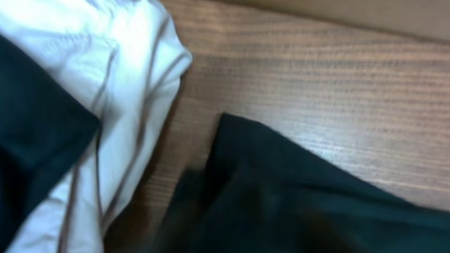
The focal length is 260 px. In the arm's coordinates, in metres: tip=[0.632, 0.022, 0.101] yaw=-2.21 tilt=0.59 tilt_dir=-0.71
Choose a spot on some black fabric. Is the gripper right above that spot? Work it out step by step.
Black fabric: at (45, 127)
Going straight down, the gripper lands at: (242, 185)
Offset right in the picture ≈ -0.078 m
Offset up in the picture ≈ 0.031 m
Picture right, in the arm's axes = (cos(yaw), sin(yaw)) = (cos(-2.21), sin(-2.21)) = (-0.597, -0.803)
Picture up, in the arm's axes = (-sin(yaw), cos(yaw)) = (0.803, -0.597)
Move = offset right · picture right + offset up · picture up = -0.078 · (-0.597, -0.803) + 0.031 · (0.803, -0.597) = (0.071, 0.044) m
Goal = tip + move = (0.632, 0.022) + (0.071, 0.044) = (0.703, 0.066) m
Distance to move = √(0.071² + 0.044²) = 0.084 m
Lined up (within 0.02 m)? 0.084 ≥ 0.02, so no
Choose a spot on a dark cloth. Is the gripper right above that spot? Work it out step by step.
Dark cloth: at (274, 208)
Going straight down, the gripper lands at: (242, 185)
Offset right in the picture ≈ 0.024 m
Offset up in the picture ≈ -0.017 m
Picture right, in the arm's axes = (cos(yaw), sin(yaw)) = (cos(-2.21), sin(-2.21)) = (-0.597, -0.803)
Picture up, in the arm's axes = (-sin(yaw), cos(yaw)) = (0.803, -0.597)
Move = offset right · picture right + offset up · picture up = 0.024 · (-0.597, -0.803) + (-0.017) · (0.803, -0.597) = (-0.028, -0.009) m
Goal = tip + move = (0.632, 0.022) + (-0.028, -0.009) = (0.604, 0.013) m
Distance to move = √((-0.028)² + (-0.009)²) = 0.029 m
Lined up (within 0.02 m)? 0.029 ≥ 0.02, so no
